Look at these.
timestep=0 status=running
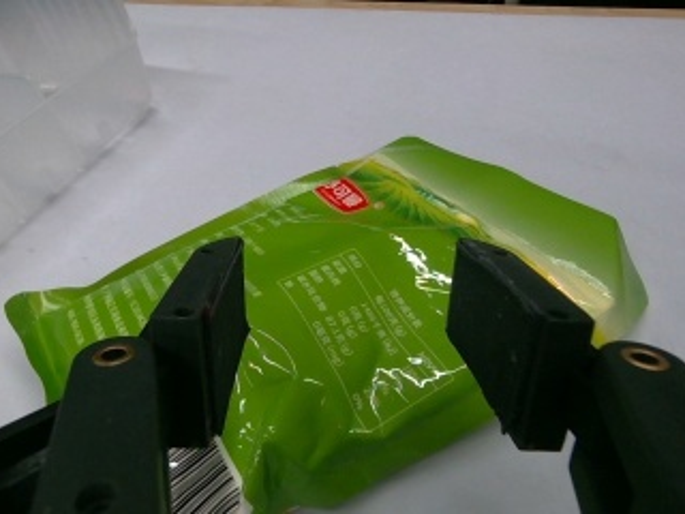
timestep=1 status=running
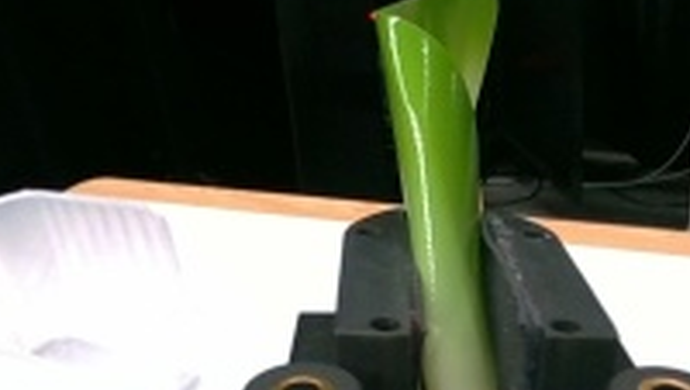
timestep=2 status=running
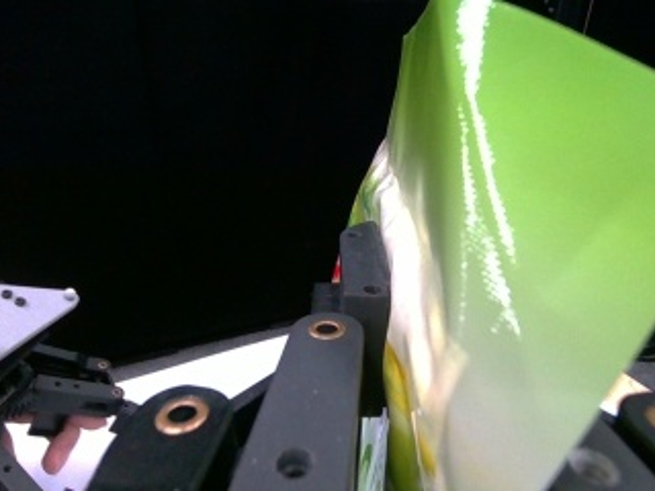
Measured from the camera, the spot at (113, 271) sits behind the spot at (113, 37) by 180 mm.
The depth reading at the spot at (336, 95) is 1049 mm.
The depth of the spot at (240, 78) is 948 mm.
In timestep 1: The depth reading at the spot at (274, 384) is 70 mm.
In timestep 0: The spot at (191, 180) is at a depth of 270 mm.
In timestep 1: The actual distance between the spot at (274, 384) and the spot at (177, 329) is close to 315 mm.
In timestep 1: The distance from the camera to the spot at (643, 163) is 2012 mm.
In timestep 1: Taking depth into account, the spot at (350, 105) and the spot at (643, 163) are 900 mm apart.
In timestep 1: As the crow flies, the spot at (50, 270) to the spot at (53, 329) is 38 mm.
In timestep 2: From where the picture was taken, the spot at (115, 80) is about 857 mm away.
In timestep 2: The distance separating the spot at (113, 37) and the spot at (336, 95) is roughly 472 mm.
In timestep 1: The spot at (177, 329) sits 372 mm from the camera.
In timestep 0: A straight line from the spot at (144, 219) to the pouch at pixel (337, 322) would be 149 mm long.
